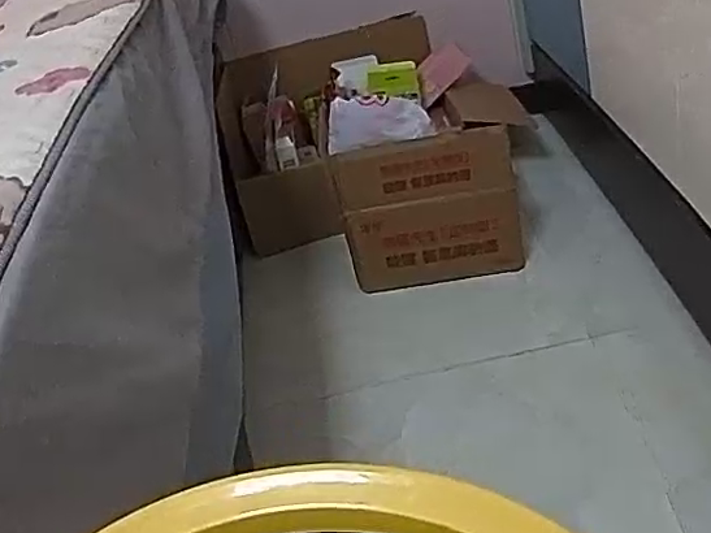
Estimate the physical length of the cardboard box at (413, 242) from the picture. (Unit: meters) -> It comes to about 0.279 m.
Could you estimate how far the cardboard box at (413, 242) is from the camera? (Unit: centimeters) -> About 126.7 cm from the camera.
